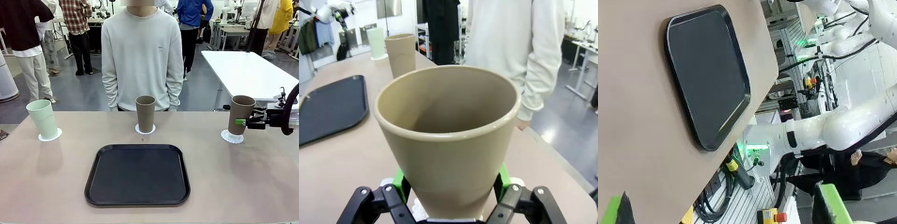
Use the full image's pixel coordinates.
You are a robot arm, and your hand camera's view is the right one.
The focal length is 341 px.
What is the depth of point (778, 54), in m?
2.800
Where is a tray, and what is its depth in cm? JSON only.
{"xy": [709, 74], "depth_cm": 70.9}
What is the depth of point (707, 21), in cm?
75.6
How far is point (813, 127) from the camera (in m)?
1.102
